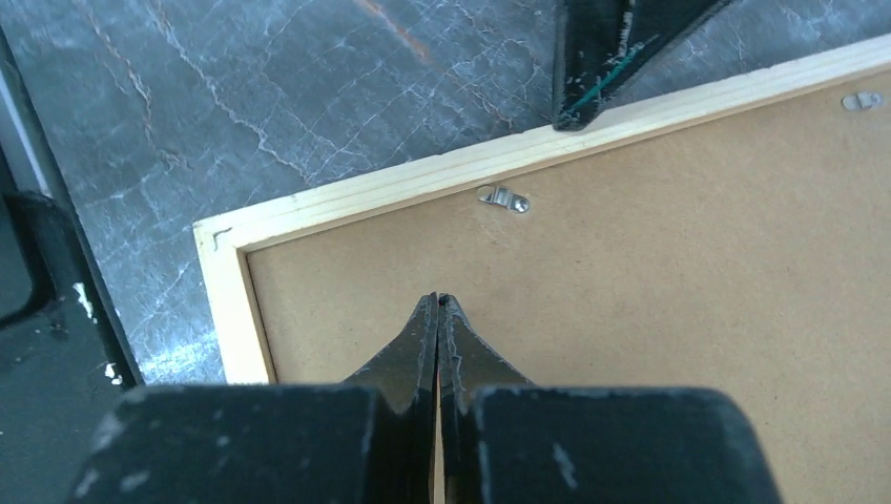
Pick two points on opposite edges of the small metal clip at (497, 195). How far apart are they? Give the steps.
Actual size ≈ 2.2 cm
Opposite edges: (479, 189), (528, 206)
Size in the image = sqrt((528 - 479)^2 + (206 - 189)^2) = 52 px
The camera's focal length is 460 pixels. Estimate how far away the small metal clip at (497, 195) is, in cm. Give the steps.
Distance = focal length * actual size / size in the image = 460 * 2.2 / 52 = 19.5 cm
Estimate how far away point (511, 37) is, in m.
0.22
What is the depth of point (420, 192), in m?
0.18
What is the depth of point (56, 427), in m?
0.17
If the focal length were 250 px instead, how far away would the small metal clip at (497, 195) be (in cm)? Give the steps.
Distance = focal length * actual size / size in the image = 250 * 2.2 / 52 = 10.6 cm
